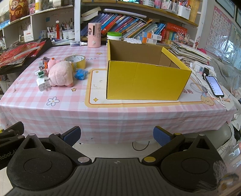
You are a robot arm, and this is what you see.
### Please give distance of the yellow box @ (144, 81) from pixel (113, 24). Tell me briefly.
About 25 inches, straight-line.

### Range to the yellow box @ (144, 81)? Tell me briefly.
I'd estimate 11 inches.

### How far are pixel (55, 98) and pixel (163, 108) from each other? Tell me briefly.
~13 inches

